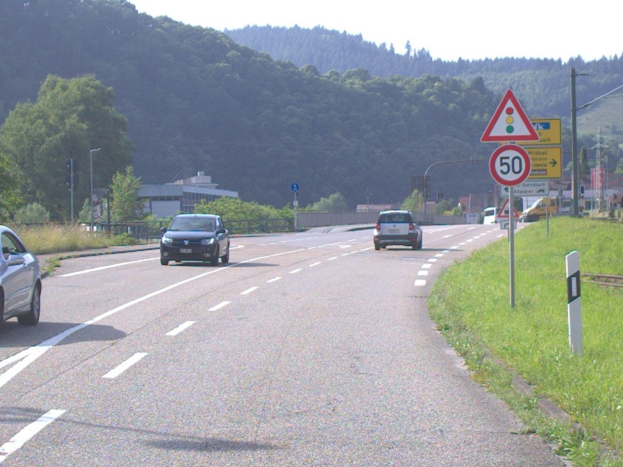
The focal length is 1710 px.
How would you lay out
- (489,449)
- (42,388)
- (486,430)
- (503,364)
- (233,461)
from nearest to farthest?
1. (233,461)
2. (489,449)
3. (486,430)
4. (42,388)
5. (503,364)

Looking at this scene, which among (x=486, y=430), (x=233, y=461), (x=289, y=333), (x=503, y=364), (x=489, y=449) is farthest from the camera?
(x=289, y=333)

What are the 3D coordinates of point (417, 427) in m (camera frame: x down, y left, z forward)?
(1.35, -0.74, 11.96)

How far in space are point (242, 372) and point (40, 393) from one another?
2726 millimetres

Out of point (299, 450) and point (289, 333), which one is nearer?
point (299, 450)

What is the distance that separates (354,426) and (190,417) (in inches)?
47.4

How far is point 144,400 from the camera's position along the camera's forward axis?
1319 centimetres

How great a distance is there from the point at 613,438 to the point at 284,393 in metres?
3.92

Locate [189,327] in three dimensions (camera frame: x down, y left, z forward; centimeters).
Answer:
(117, 153, 2140)

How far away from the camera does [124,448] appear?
415 inches

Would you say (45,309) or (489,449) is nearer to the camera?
(489,449)

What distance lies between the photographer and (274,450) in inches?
419

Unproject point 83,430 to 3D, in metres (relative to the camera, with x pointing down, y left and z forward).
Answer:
(1.31, 1.52, 11.39)

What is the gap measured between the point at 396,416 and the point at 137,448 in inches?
97.4

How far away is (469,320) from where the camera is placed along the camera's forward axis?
22232 mm

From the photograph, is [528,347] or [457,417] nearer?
[457,417]

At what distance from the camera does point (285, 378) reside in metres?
15.2

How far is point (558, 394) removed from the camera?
43.9 feet

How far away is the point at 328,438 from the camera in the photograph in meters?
11.2

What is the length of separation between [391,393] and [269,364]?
2616 millimetres

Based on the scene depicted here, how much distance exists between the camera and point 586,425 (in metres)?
11.4

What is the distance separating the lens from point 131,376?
1502 cm

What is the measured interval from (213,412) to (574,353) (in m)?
4.11
